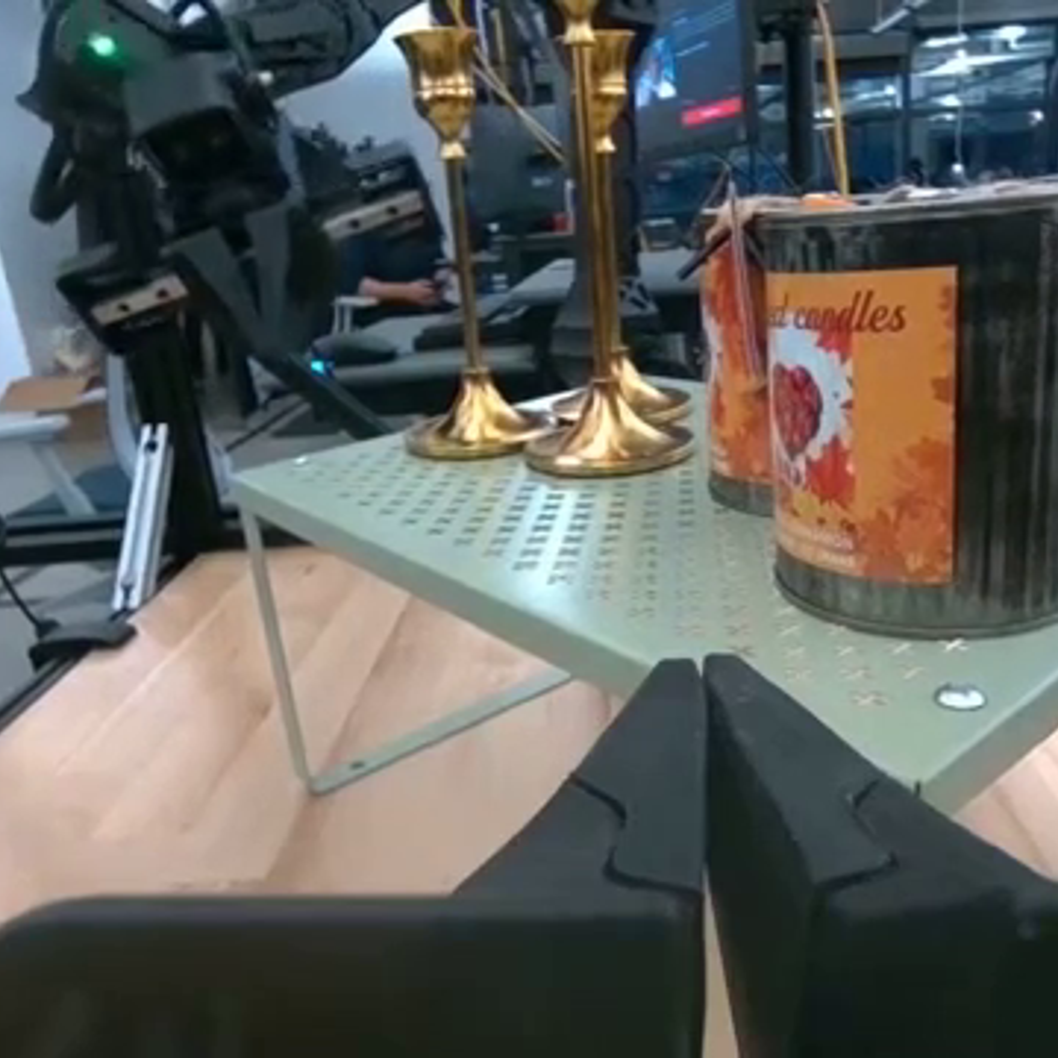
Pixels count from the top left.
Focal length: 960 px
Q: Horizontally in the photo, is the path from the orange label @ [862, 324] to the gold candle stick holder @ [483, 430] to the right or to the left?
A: Left
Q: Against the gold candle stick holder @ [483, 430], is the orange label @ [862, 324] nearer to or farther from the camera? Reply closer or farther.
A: Closer
